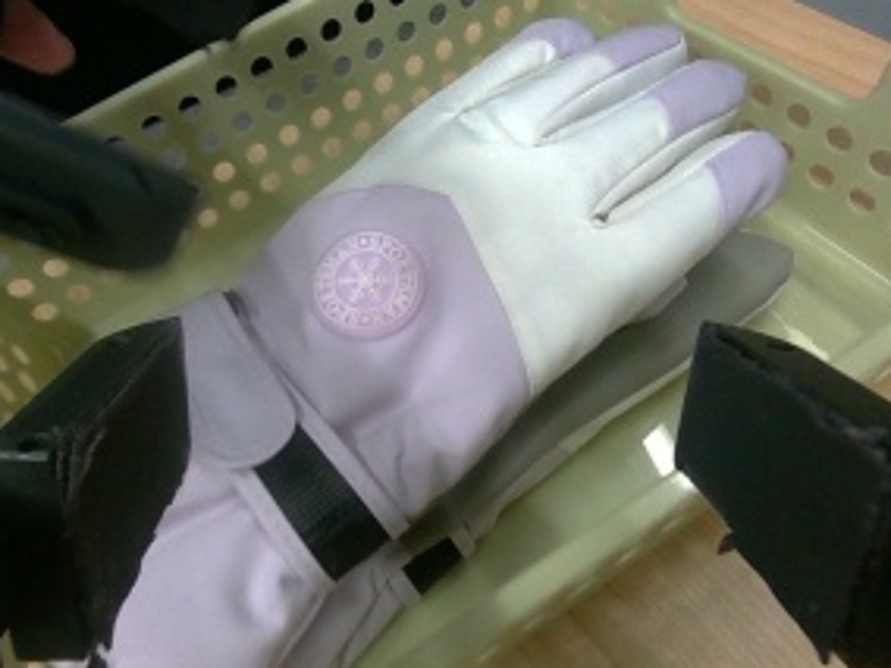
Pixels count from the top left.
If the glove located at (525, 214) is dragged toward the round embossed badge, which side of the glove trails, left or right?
right
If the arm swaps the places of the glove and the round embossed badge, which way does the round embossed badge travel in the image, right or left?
right
